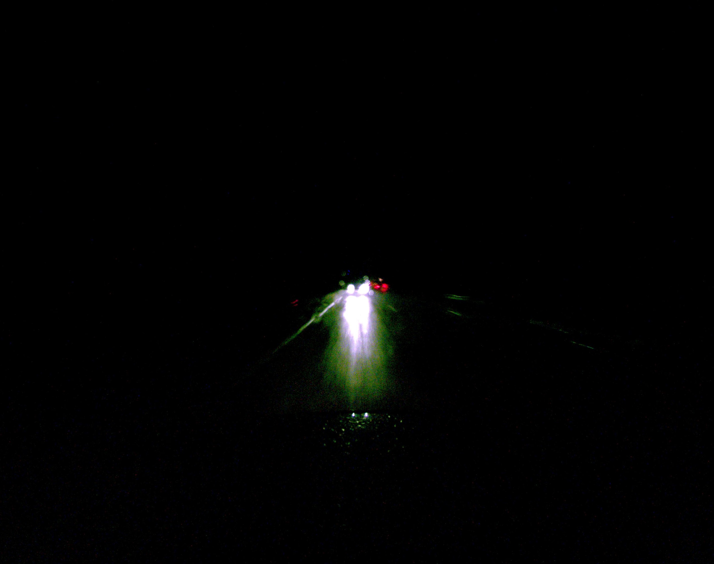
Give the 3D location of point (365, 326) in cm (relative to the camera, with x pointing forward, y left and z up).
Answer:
(967, -28, -159)

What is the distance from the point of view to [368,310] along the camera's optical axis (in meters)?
15.0

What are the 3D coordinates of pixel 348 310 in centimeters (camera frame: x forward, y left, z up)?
(1525, 62, -154)

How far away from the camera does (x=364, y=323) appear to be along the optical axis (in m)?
9.83

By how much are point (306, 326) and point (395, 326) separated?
3.30 meters

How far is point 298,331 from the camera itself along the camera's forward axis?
8.31m

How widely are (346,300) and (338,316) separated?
1114 cm

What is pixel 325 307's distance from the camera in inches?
599

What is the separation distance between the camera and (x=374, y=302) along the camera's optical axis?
20663 mm

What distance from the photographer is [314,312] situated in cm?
1193

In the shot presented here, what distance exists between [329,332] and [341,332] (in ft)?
1.33

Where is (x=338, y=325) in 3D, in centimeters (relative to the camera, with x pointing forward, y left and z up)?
(1004, 81, -162)

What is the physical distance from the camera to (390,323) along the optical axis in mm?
9979

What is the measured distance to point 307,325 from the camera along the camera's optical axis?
946 cm

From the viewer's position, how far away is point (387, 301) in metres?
21.3
